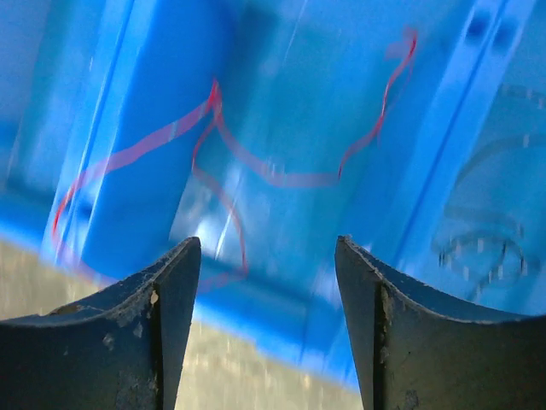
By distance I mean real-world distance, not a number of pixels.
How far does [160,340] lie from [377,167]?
19.2 cm

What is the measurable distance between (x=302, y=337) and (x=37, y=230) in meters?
0.202

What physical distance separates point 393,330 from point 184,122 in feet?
0.624

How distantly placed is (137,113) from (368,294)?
13.9 cm

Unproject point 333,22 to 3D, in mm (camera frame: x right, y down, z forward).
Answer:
(46, -134, 243)

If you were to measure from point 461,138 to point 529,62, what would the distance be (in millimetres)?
148

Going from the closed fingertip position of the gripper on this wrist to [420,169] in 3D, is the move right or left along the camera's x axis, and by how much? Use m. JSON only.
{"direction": "right", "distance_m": 0.066}

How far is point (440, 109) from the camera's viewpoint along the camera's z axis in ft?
0.460

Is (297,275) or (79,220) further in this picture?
(297,275)

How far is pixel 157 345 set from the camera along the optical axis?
93mm

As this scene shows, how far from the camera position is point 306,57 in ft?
0.813

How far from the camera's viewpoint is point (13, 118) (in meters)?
0.263

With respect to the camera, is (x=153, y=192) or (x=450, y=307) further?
(x=153, y=192)

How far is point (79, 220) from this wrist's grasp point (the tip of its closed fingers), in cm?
9.4

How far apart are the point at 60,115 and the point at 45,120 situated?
0.015 m

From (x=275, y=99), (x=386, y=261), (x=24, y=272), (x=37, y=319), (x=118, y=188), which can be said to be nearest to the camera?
(x=37, y=319)

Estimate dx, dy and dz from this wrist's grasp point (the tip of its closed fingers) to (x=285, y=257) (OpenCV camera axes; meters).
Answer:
(0.013, 0.023, 0.116)

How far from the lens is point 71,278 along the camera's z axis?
290mm

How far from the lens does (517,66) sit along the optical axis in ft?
0.749

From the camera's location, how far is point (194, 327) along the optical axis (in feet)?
0.927

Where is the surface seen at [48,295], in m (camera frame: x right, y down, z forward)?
(-0.199, 0.081, 0.294)

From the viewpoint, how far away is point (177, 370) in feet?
0.373

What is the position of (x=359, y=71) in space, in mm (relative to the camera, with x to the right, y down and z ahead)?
(65, -99, 244)

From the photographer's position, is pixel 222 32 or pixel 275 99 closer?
pixel 222 32

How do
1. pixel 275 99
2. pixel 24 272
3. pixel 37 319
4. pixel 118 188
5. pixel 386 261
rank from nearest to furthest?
pixel 37 319
pixel 386 261
pixel 118 188
pixel 275 99
pixel 24 272

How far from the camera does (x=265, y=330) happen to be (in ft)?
0.720

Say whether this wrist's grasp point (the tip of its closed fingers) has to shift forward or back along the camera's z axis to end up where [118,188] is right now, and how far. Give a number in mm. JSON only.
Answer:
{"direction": "forward", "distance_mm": 26}
